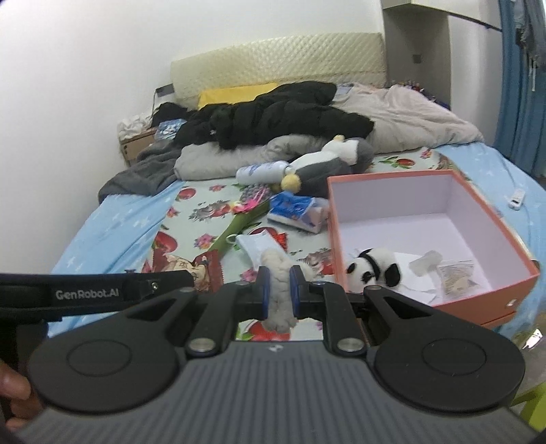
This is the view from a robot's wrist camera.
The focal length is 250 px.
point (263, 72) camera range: 1.9m.
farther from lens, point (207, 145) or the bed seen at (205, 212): Point (207, 145).
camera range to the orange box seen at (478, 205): 0.4m.
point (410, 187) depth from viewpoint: 0.5m.
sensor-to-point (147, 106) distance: 1.9m.
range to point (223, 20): 1.7m.
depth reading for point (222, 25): 1.7m.
